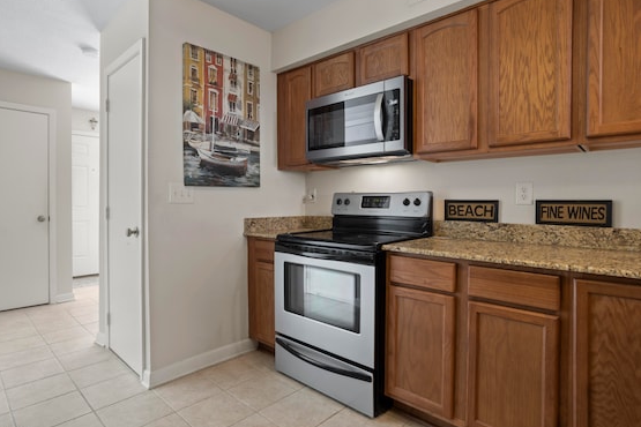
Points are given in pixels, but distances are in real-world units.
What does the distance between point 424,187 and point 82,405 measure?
7.84 feet

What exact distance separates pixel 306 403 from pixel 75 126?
5.08 metres

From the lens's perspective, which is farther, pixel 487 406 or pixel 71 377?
pixel 71 377

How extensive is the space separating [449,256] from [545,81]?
93 cm

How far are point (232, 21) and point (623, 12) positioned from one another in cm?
222

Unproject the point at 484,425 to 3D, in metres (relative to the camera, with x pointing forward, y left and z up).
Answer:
(1.60, -0.70, -0.91)

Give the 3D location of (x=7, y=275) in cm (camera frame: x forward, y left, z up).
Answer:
(352, 320, -63)

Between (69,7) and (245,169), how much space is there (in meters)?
1.61

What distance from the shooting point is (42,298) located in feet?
12.2

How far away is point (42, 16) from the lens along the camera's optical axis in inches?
97.7

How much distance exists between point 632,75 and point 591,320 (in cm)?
100

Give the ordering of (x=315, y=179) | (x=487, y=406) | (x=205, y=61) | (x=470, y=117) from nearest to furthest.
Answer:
(x=487, y=406) → (x=470, y=117) → (x=205, y=61) → (x=315, y=179)

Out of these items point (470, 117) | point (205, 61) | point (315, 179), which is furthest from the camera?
point (315, 179)

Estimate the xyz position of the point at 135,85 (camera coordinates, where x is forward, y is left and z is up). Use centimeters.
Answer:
(229, 121, 84)

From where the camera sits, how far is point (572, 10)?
164 cm

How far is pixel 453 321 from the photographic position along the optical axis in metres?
1.67

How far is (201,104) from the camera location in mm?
2384

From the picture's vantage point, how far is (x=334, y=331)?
2020 mm

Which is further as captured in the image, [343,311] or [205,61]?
[205,61]

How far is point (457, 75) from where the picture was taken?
1.95 m

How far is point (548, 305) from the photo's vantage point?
1.42 meters

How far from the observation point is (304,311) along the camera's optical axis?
2212mm

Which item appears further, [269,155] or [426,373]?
[269,155]
